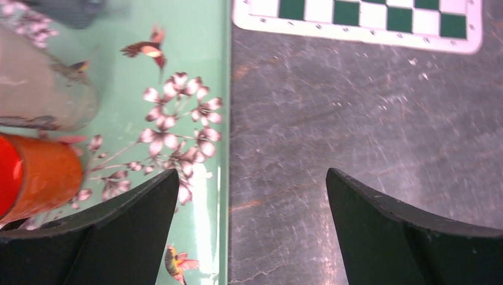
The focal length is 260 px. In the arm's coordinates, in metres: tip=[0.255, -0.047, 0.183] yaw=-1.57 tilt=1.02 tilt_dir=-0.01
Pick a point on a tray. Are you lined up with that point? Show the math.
Tray: at (123, 151)
Where the gripper would land if it went straight down: (250, 177)
Offset right in the image: about -0.157 m
Offset up in the image: about 0.032 m
Image right, in the arm's axes = (cos(yaw), sin(yaw)) = (cos(-1.57), sin(-1.57)) = (0.001, -1.000)
Image up, in the arm's axes = (-sin(yaw), cos(yaw)) = (1.000, 0.001)
Move = offset right * image right + offset up * image up = -0.157 * (0.001, -1.000) + 0.032 * (1.000, 0.001) = (0.032, 0.157) m
Goal = tip + move = (0.255, -0.047) + (0.032, 0.157) = (0.287, 0.110) m
Distance to move = sqrt(0.032^2 + 0.157^2) = 0.160 m
Lined up (within 0.02 m)? 0.160 >= 0.02, so no
